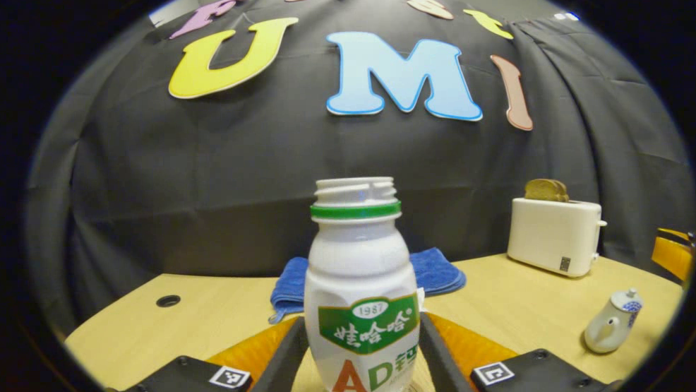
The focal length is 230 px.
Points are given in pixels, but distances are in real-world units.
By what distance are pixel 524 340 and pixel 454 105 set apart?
0.515 metres

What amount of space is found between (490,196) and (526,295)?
28.8 cm

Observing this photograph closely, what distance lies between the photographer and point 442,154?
1.449ft

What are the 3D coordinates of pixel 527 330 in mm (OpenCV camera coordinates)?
(217, 173, 157)

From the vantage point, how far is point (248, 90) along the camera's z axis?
0.405m

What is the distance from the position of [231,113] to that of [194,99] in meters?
0.133

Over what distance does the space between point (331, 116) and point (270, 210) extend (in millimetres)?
238

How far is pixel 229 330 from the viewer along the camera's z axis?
0.734ft

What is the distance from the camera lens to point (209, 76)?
38.3 cm

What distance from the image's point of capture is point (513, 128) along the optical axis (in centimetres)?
47.0

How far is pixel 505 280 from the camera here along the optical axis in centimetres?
30.8

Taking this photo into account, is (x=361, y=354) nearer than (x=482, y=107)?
Yes

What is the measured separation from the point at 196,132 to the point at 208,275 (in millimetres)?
358

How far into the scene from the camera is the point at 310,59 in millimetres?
417

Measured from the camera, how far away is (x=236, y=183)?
40.4cm

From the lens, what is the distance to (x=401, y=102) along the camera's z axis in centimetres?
43.2

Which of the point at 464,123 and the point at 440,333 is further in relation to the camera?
the point at 464,123

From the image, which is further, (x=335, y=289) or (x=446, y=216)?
(x=446, y=216)

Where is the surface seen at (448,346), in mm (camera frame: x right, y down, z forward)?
(52, 86, 82)

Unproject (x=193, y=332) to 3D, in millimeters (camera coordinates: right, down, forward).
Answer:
(-221, 201, 200)

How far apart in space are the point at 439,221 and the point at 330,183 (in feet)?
1.345
